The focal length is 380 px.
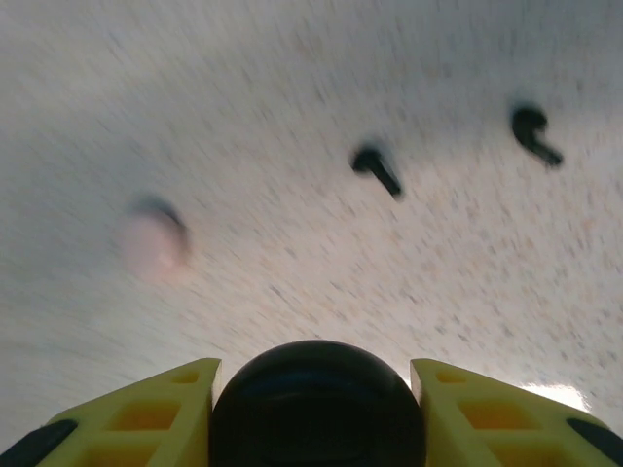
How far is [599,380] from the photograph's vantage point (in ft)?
0.579

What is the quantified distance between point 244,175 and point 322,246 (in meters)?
0.065

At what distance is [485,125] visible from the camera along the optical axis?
0.180m

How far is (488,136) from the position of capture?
0.591 feet

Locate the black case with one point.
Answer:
[316,409]

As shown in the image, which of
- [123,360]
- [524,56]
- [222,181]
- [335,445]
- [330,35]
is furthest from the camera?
[123,360]

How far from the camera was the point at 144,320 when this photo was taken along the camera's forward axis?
0.280 meters

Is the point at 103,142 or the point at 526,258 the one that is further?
the point at 103,142

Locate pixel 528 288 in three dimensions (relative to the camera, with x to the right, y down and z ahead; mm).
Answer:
(104, 25, 182)

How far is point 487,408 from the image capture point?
7.0cm

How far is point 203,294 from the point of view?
256 mm

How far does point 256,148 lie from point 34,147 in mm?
202

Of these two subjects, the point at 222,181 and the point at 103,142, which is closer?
the point at 222,181

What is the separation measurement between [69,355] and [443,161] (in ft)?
1.080

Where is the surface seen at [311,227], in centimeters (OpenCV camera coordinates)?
(-0.1, -0.6, 22.0)

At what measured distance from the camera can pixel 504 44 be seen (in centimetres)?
17.2

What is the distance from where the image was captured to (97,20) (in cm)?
25.8

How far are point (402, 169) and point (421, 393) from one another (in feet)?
0.449
